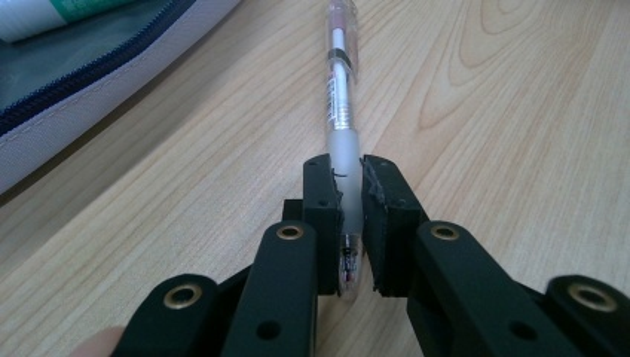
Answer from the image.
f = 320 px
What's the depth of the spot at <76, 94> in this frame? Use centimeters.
Approximately 10.0 centimeters.

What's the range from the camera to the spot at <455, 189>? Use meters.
Approximately 0.118 meters.

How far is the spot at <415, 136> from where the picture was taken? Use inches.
Approximately 5.1 inches.

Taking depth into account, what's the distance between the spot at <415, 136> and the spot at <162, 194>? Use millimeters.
Approximately 98 millimeters.

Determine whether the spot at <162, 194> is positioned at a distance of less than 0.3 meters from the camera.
Yes.

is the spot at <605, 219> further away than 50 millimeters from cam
Yes.

